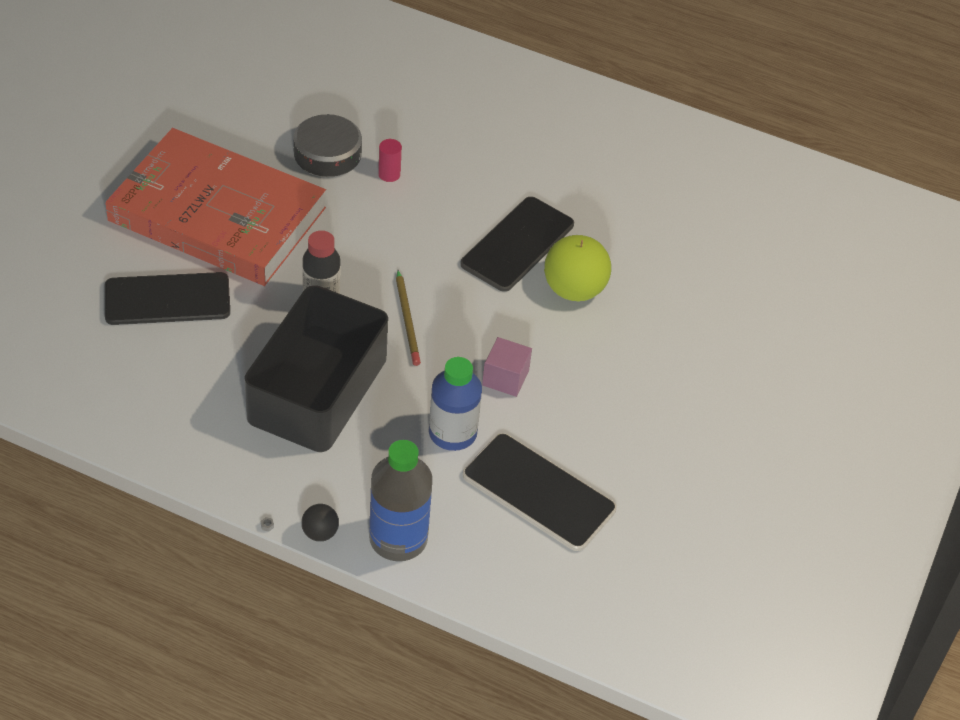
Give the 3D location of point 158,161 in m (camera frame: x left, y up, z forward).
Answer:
(0.392, 0.242, 2.222)

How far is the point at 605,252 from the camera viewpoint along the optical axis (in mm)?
2134

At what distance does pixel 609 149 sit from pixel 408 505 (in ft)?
2.27

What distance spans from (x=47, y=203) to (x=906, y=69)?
6.108 feet

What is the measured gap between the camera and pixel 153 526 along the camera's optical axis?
2683mm

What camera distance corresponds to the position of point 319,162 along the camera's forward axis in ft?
7.37

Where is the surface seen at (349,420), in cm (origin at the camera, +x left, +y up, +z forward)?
(14.5, -6.7, 202.8)

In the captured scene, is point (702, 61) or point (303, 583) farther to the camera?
point (702, 61)

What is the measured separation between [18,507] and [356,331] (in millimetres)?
847

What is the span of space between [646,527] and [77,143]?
87.7 cm

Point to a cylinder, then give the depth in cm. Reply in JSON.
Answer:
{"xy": [389, 160], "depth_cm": 224.2}

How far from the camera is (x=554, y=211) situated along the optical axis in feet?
7.37

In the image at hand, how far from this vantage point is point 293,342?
6.815ft

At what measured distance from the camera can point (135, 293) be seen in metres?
2.12

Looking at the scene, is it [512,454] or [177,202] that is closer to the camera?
[512,454]

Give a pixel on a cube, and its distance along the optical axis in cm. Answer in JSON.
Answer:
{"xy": [507, 366], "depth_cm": 203.8}

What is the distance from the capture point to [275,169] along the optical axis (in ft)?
7.31

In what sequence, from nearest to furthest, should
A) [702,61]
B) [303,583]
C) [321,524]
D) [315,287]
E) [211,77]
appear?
[321,524] → [315,287] → [211,77] → [303,583] → [702,61]

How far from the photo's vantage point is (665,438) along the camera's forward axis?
2042mm
